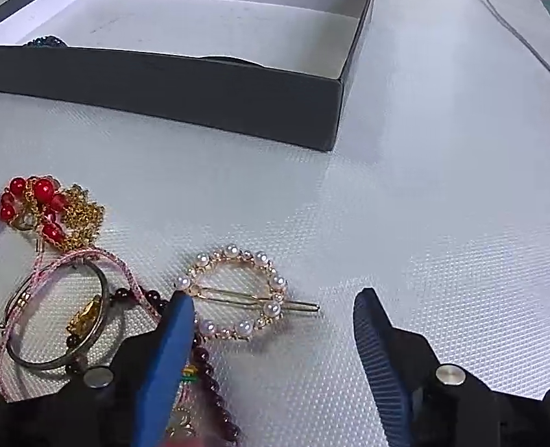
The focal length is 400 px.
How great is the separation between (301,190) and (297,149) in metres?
0.03

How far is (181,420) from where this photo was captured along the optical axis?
0.11 m

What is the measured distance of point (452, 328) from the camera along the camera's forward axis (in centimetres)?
13.7

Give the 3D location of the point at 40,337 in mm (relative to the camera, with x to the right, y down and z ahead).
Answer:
(-89, 44, 129)

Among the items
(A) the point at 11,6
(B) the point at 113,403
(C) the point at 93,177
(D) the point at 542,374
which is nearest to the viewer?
(B) the point at 113,403

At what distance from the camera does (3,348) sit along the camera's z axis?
0.12 metres

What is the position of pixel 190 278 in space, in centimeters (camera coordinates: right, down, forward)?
(-3.2, 2.1, 14.7)

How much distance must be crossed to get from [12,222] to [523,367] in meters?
0.23

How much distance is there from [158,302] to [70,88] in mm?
149

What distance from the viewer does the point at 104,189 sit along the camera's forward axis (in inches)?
6.86

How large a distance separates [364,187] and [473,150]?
74mm

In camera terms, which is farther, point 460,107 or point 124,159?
point 460,107

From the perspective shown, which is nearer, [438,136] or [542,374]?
[542,374]

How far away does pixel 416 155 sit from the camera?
0.19m

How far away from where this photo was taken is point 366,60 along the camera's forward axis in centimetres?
24.6

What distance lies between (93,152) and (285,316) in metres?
0.13

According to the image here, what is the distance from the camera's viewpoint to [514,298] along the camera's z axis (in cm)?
14.3

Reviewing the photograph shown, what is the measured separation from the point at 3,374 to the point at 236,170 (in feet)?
0.44

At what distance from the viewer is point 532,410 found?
0.07 meters

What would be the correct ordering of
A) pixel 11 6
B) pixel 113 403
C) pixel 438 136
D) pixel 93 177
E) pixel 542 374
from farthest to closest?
1. pixel 11 6
2. pixel 438 136
3. pixel 93 177
4. pixel 542 374
5. pixel 113 403

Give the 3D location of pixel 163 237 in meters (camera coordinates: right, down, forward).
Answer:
(-0.045, 0.006, 0.159)

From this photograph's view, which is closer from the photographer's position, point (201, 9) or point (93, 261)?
point (93, 261)

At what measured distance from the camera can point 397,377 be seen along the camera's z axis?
0.259 feet
